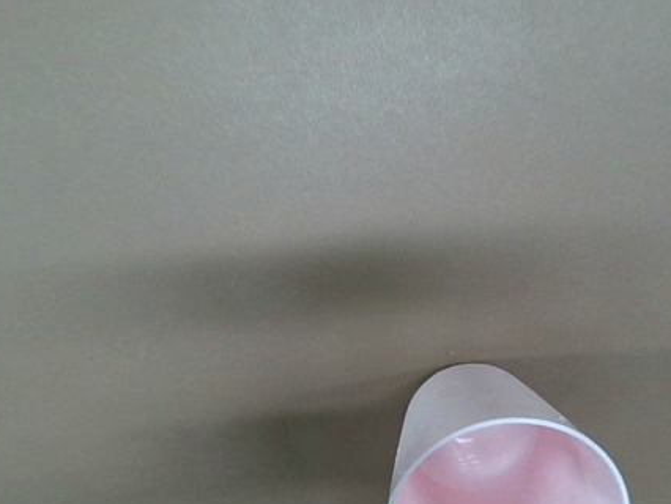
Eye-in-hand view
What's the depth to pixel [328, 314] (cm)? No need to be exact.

25cm

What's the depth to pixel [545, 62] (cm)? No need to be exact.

23cm

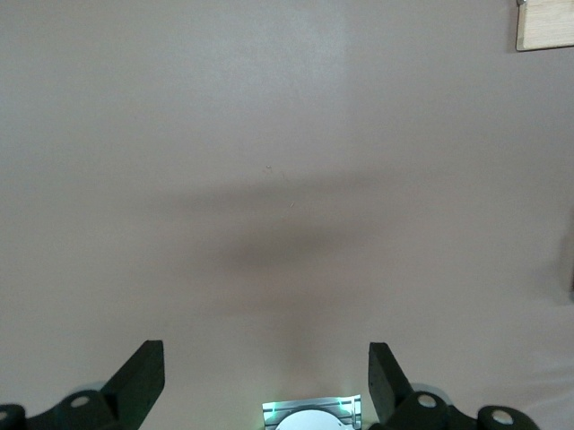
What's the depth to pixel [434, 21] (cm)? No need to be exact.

49cm

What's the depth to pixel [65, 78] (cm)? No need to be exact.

49cm

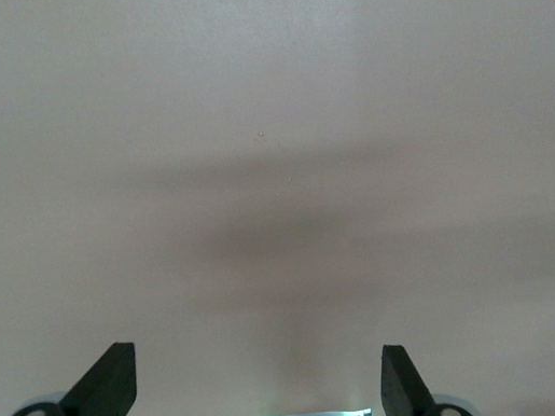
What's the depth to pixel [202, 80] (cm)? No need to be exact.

51cm

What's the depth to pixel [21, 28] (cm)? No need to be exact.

49cm

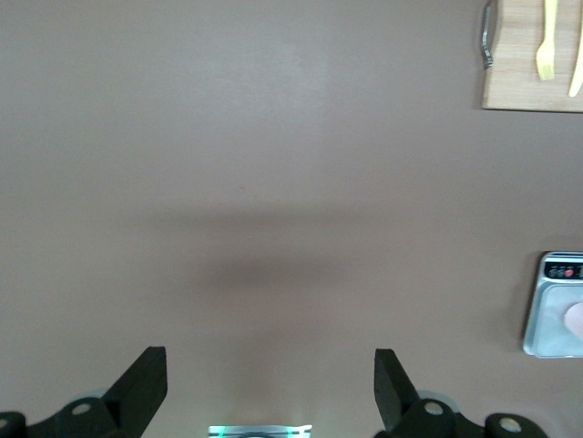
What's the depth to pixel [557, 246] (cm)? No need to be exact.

62cm

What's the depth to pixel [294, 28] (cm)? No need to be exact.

51cm

